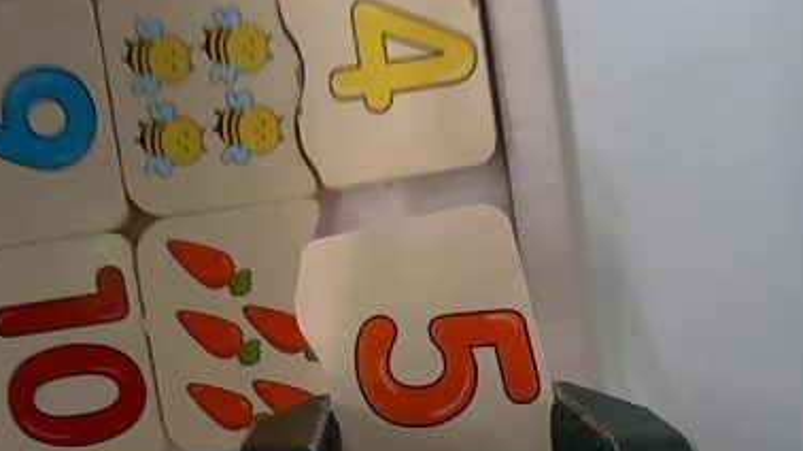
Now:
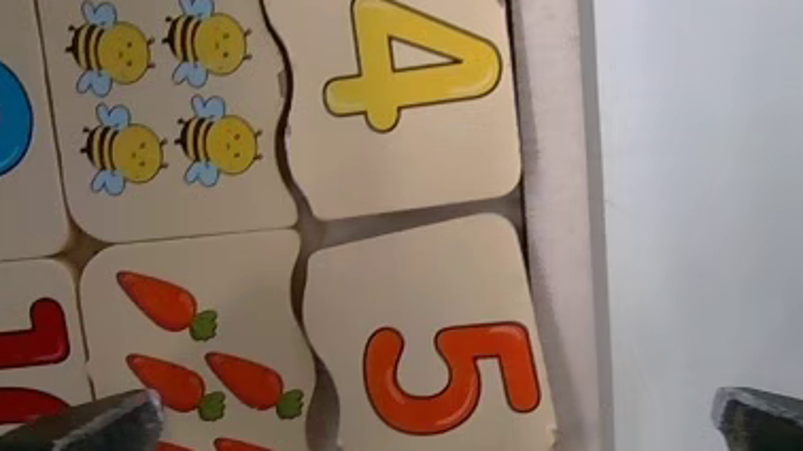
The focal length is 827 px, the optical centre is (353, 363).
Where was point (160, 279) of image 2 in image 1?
[203, 245]
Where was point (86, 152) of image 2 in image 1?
[140, 142]
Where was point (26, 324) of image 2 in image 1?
[93, 289]
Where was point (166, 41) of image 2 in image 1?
[204, 48]
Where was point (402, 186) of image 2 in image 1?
[402, 157]
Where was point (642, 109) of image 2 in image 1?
[602, 84]
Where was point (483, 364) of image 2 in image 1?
moved
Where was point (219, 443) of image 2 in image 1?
[257, 384]
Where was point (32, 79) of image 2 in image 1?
[96, 85]
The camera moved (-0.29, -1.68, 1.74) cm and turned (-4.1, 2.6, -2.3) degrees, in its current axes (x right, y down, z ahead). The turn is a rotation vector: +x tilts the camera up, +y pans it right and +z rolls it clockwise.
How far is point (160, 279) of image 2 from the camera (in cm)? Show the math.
In image 1: (203, 245)
Lens distortion: small
Corrected for the turn = (203, 245) rotated by (4.1, -2.6, 2.3) degrees = (168, 176)
Disparity in y = 176 − 279 = -103 px
Pixels from centre = 176 − 363 = -187 px
Depth = (focal length × move down − pixels from centre × move ahead) ÷ disparity = (827 × (-1.68) − (-187) × 1.74) ÷ (-103) = (-1389.36 − (-325.38)) ÷ (-103) = -1063.98 ÷ (-103) = 10.3 cm
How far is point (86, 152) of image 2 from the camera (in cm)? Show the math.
In image 1: (140, 142)
Lens distortion: small
Corrected for the turn = (140, 142) rotated by (4.1, -2.6, 2.3) degrees = (105, 64)
Disparity in y = 64 − 152 = -88 px
Pixels from centre = 64 − 363 = -299 px
Depth = (focal length × move down − pixels from centre × move ahead) ÷ disparity = (827 × (-1.68) − (-299) × 1.74) ÷ (-88) = (-1389.36 − (-520.26)) ÷ (-88) = -869.1 ÷ (-88) = 9.9 cm
